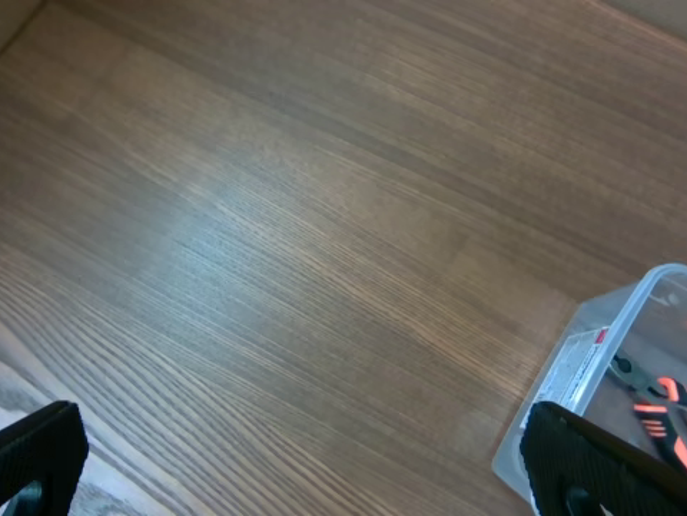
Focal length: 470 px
As for pixel (428, 60) and pixel (40, 267), the farther away is pixel (428, 60).
The camera sees pixel (324, 248) at a depth of 40.0 centimetres.
Pixel (475, 205) and pixel (40, 267) sit about 38.3 centimetres from each other.
In this image, the depth of pixel (255, 70) is roughly 43.7 centimetres.
From the look of it, pixel (594, 73) is 45.7 centimetres from the camera.
